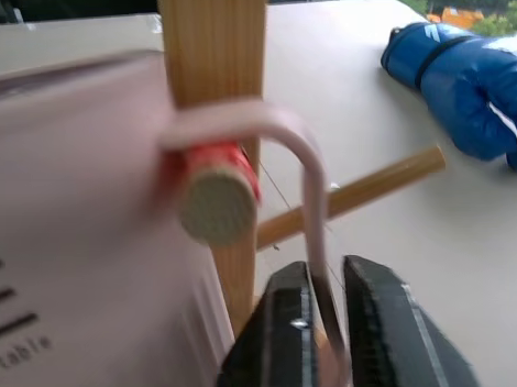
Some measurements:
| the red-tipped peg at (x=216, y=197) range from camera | 7.2 cm. |
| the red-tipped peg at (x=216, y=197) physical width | 1.4 cm. |
